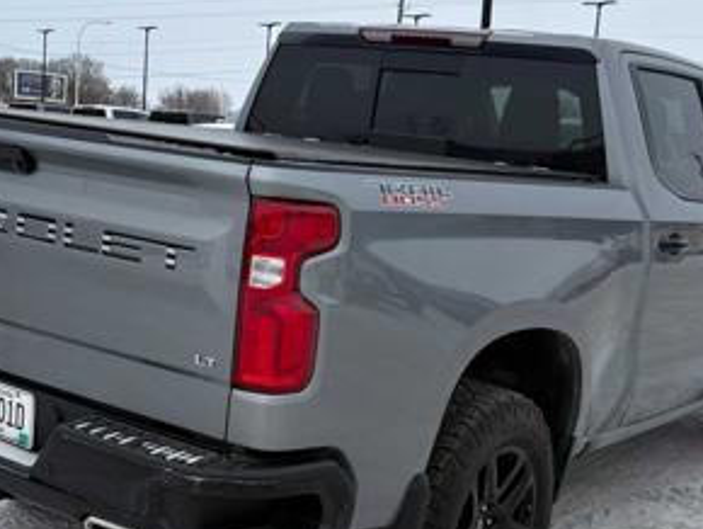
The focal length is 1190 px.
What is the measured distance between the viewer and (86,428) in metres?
2.92

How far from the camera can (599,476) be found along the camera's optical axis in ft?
18.6

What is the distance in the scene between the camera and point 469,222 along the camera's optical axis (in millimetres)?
3223

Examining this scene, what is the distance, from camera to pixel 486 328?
331 centimetres

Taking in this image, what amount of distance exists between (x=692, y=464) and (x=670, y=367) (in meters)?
1.67

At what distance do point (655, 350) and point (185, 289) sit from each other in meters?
2.21

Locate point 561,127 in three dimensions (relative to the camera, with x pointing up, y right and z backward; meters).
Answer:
(0.48, 0.74, -4.26)

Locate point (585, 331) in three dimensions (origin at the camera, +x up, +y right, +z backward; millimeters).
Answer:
(-215, 745, -3828)

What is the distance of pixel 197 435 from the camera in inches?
112

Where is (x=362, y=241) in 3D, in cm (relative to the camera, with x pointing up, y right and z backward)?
(5, 3, -284)

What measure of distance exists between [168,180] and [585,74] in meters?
1.95

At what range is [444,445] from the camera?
328 centimetres

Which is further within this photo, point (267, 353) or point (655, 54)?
point (655, 54)

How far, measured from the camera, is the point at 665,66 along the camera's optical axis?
15.5 feet

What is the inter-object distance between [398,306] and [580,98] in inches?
63.3

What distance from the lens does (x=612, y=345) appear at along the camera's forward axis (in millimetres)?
4052

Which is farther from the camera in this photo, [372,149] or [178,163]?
[372,149]

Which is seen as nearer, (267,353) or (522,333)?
(267,353)

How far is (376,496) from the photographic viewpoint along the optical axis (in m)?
3.01

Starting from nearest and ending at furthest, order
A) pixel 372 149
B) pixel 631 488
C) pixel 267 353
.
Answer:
pixel 267 353 < pixel 372 149 < pixel 631 488

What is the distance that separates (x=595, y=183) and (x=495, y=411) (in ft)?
3.16

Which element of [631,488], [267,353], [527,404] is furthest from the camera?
[631,488]

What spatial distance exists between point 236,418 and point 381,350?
417 millimetres
